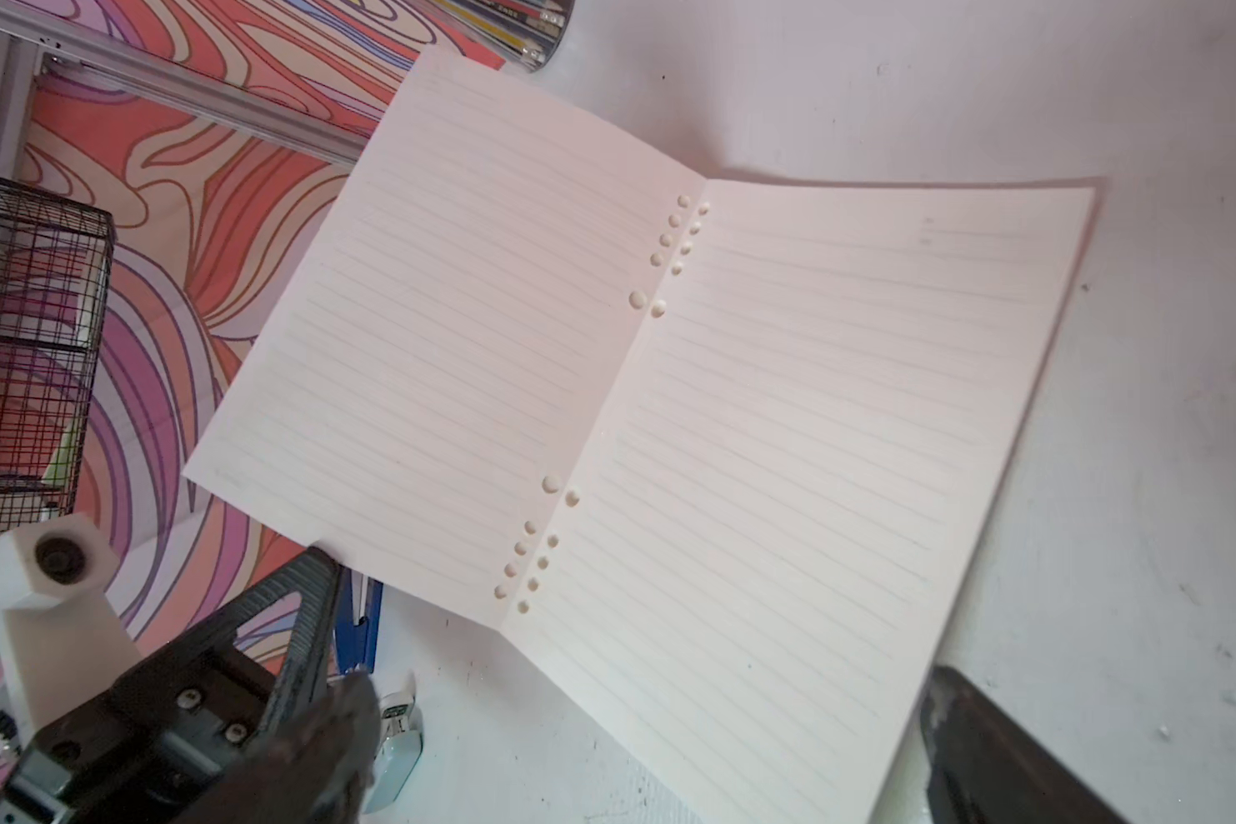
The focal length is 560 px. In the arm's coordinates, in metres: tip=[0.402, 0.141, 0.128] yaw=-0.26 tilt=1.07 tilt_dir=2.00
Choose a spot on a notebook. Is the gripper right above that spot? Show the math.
Notebook: at (622, 398)
Spot straight below the gripper: (951, 642)
Offset right in the picture ≈ -0.135 m
Offset up in the picture ≈ 0.091 m
Picture right, in the arm's axes = (cos(yaw), sin(yaw)) = (cos(-0.26), sin(-0.26)) = (0.966, -0.257)
Picture up, in the arm's axes = (-sin(yaw), cos(yaw)) = (0.257, 0.966)
Move = offset right · picture right + offset up · picture up = -0.135 · (0.966, -0.257) + 0.091 · (0.257, 0.966) = (-0.107, 0.123) m
Target = tip + move = (0.402, 0.141) + (-0.107, 0.123) = (0.295, 0.264) m
Length of the move = √((-0.107)² + 0.123²) = 0.163 m
Lined up (within 0.02 m)? 0.163 ≥ 0.02, so no
